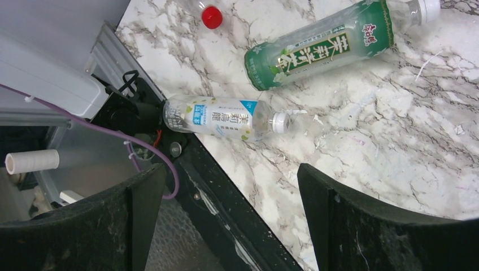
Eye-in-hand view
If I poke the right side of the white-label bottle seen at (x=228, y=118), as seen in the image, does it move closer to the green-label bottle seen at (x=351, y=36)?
No
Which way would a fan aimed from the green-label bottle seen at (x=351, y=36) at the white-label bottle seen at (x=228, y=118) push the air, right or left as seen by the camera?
Left
